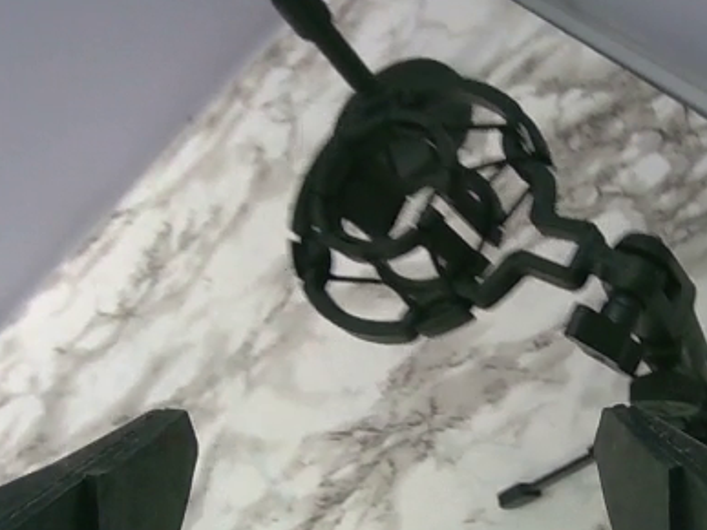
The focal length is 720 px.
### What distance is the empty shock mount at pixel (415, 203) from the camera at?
0.245 m

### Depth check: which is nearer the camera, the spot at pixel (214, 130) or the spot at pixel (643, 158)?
The spot at pixel (643, 158)

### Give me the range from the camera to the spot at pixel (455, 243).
0.226 m

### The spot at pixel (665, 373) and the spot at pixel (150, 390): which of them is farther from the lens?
The spot at pixel (150, 390)

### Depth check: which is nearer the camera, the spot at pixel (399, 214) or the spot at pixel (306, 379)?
The spot at pixel (399, 214)

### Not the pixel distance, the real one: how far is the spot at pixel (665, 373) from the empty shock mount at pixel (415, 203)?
0.098 m

